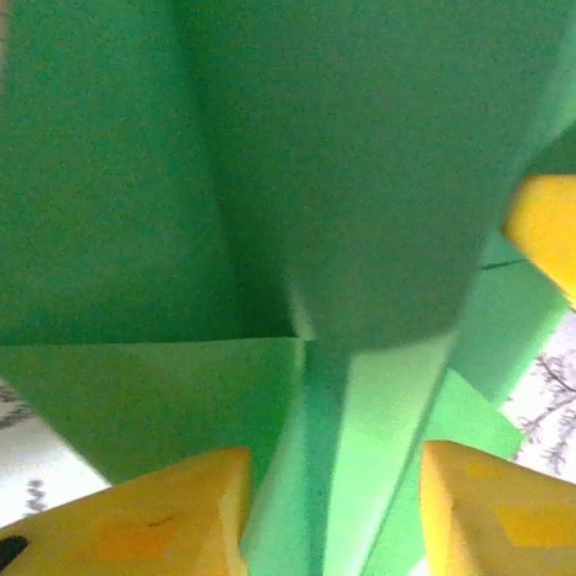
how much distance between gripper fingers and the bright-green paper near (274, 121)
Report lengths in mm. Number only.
60

